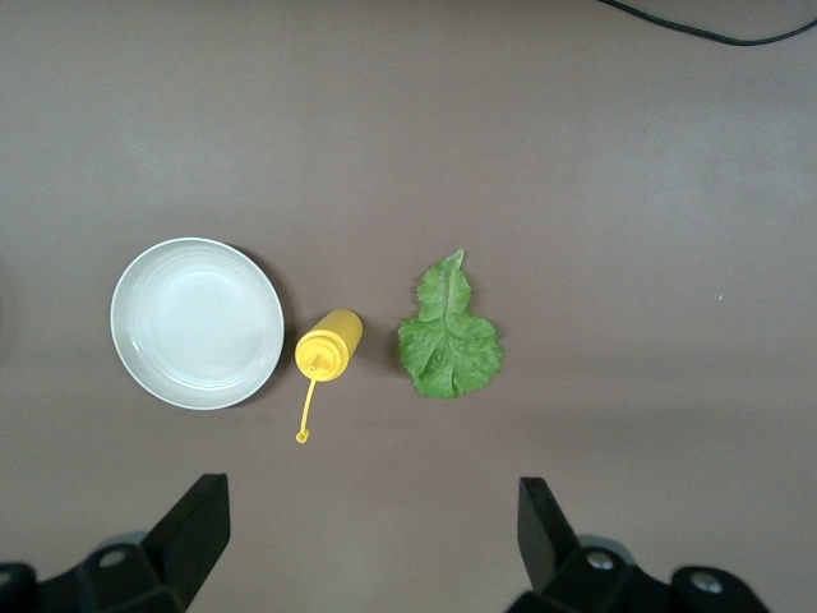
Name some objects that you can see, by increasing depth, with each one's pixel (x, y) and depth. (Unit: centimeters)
1. yellow squeeze bottle: [326, 350]; 42.7 cm
2. green leaf: [448, 351]; 56.5 cm
3. white plate: [195, 322]; 57.7 cm

